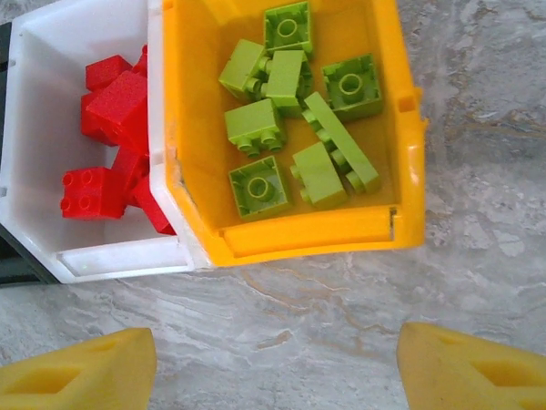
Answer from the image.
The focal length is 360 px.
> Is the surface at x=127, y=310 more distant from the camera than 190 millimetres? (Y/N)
Y
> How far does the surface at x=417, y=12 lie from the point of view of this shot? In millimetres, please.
Approximately 235 millimetres.
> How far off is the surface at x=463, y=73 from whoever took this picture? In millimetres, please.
The camera is 219 millimetres from the surface at x=463, y=73.
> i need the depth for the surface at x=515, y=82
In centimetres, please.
I'd say 20.8 centimetres.
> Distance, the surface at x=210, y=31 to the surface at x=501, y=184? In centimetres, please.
Around 20.4 centimetres, point to point.
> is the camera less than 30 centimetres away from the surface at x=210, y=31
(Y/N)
Y
